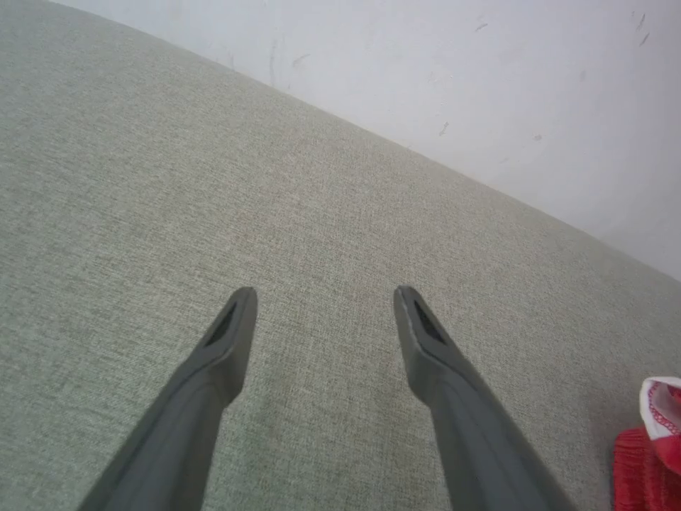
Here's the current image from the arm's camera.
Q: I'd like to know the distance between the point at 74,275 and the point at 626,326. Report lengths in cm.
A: 40.0 cm
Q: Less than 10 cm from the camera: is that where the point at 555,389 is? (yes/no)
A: No
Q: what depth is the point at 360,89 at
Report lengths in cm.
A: 51.7 cm
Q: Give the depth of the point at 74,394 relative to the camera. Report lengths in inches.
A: 5.1 in
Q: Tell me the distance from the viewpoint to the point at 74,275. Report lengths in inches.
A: 6.2 in
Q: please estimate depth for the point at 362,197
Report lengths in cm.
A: 27.4 cm
